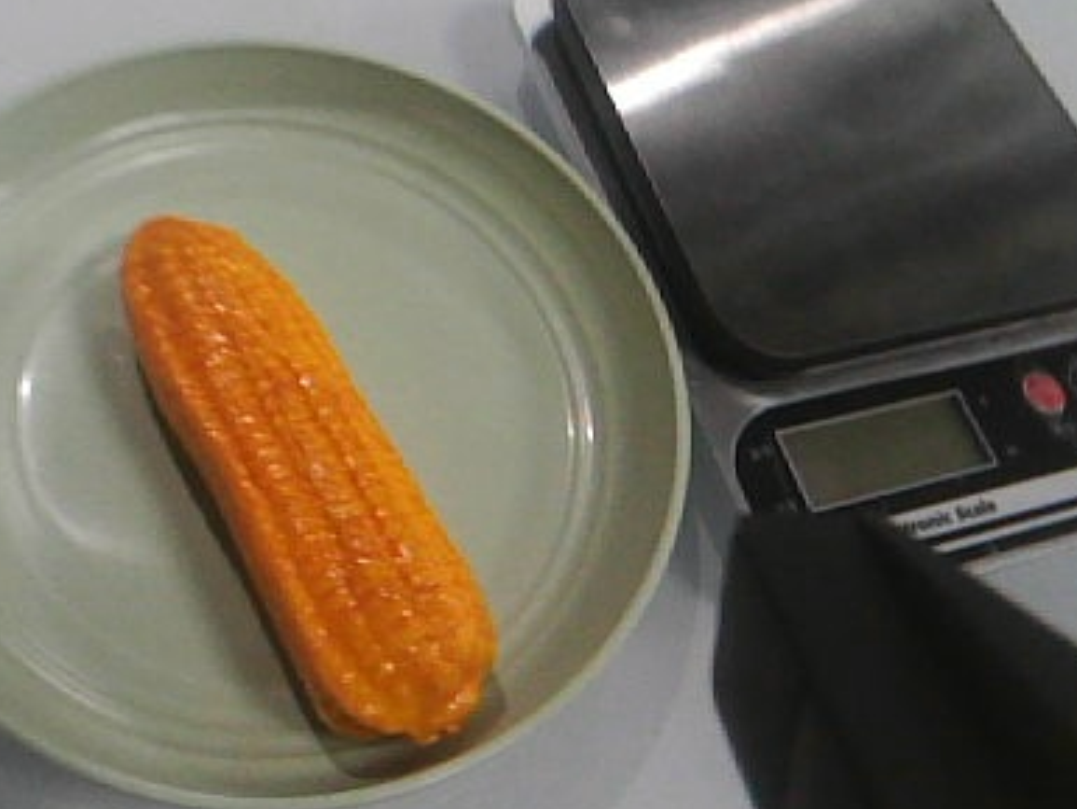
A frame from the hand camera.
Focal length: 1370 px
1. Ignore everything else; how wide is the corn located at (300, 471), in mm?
40 mm
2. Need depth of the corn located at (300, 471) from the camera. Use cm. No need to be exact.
29 cm
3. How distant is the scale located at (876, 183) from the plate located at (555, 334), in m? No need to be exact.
0.10 m
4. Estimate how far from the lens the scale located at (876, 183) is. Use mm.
369 mm
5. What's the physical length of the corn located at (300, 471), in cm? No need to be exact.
13 cm
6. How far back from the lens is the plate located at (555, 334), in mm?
359 mm
